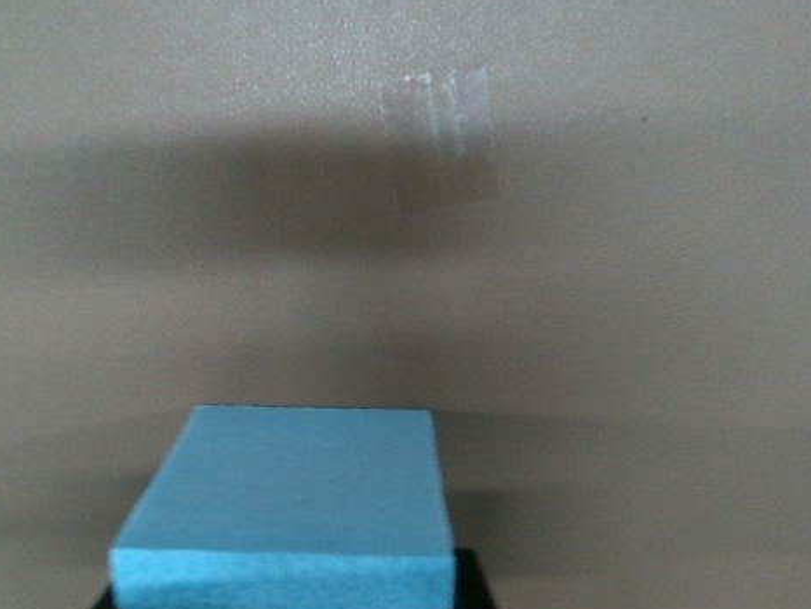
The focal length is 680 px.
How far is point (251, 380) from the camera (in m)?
0.16
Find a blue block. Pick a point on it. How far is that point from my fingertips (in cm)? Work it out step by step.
Where the fingertips would meet: at (305, 577), depth ~ 16.4 cm
Blue block: at (282, 562), depth ~ 11.3 cm
Forward = object depth - fingertip depth = 11.3 - 16.4 = -5.1 cm
Right of the fingertips ~ -0.1 cm
Down from the fingertips ~ -2.2 cm
Distance = sqrt(forward**2 + right**2 + down**2) = sqrt((-5.1)**2 + (-0.1)**2 + (-2.2)**2) = 5.6 cm
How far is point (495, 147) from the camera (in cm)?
14.2
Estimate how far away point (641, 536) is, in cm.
17.2
